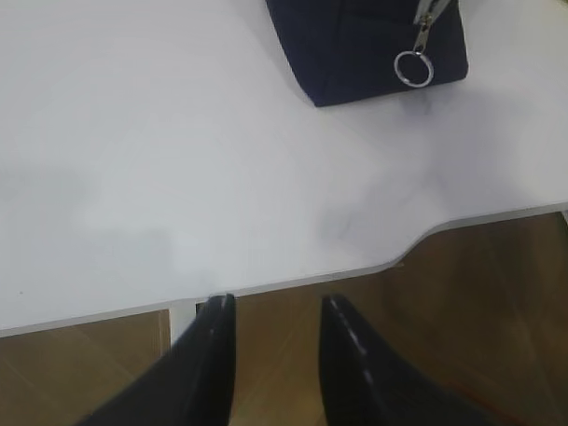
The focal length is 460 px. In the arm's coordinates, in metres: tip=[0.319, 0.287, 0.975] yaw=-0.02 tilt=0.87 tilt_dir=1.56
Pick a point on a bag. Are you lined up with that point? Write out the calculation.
Bag: at (342, 46)
Spot straight below the gripper: (277, 412)
Offset right in the image ≈ 0.047 m
Offset up in the image ≈ 0.246 m
Image right, in the arm's axes = (cos(yaw), sin(yaw)) = (cos(-0.02), sin(-0.02)) = (1.000, -0.020)
Image up, in the arm's axes = (-sin(yaw), cos(yaw)) = (0.020, 1.000)
Move = offset right × image right + offset up × image up = 0.047 × (1.000, -0.020) + 0.246 × (0.020, 1.000) = (0.052, 0.245) m
Target = tip + move = (0.319, 0.287) + (0.052, 0.245) = (0.371, 0.532) m
Distance to move = √(0.052² + 0.245²) = 0.250 m
Lined up (within 0.02 m)? 0.250 ≥ 0.02, so no
